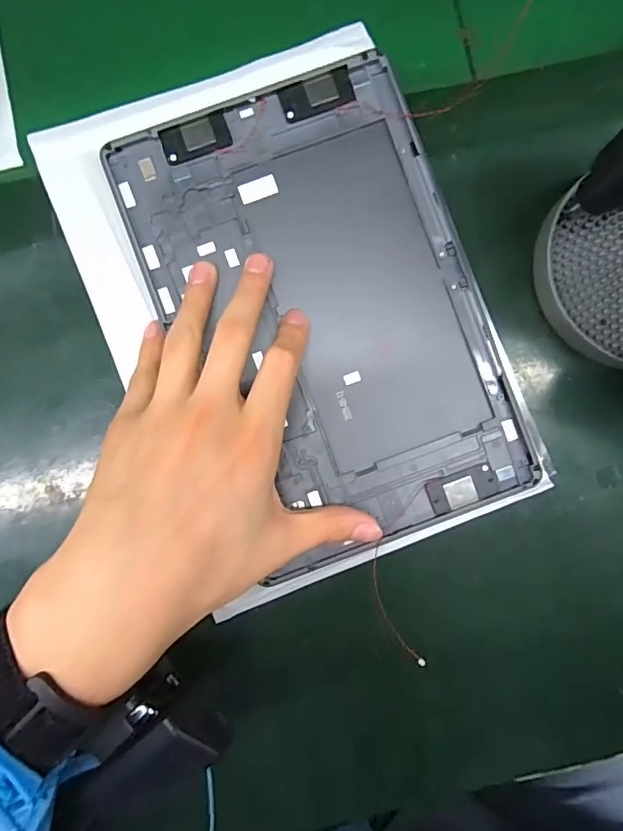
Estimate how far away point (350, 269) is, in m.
0.27
